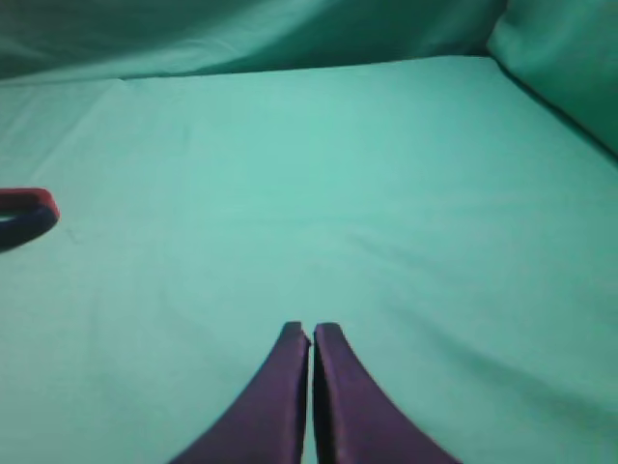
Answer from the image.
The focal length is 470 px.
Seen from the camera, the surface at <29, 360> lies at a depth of 11 in.
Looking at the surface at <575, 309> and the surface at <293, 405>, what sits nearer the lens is the surface at <293, 405>.
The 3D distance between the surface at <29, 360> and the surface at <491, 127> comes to 17 in.
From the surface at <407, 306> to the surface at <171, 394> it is 6 in.
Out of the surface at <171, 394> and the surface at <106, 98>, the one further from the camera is the surface at <106, 98>.
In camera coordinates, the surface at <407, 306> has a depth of 12 in.
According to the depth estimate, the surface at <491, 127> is 18 in from the camera.
